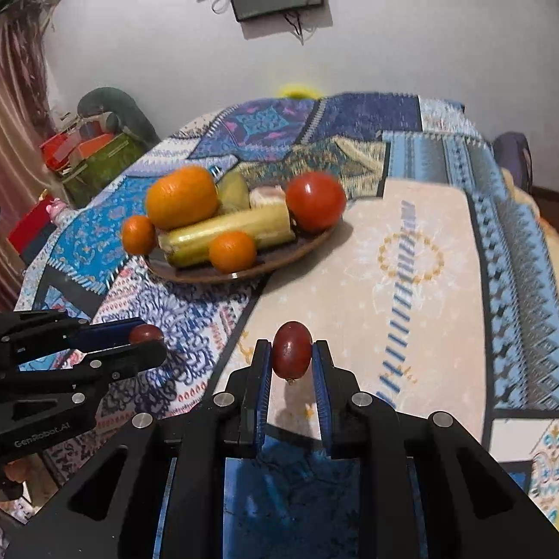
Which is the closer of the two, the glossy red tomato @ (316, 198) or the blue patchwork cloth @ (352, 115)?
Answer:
glossy red tomato
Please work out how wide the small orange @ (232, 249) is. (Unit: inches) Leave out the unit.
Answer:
1.3
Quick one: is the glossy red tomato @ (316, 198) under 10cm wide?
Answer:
Yes
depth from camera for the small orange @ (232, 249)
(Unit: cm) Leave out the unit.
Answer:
17.7
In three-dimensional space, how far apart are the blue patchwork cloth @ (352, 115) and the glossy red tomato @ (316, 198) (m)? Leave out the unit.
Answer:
0.337
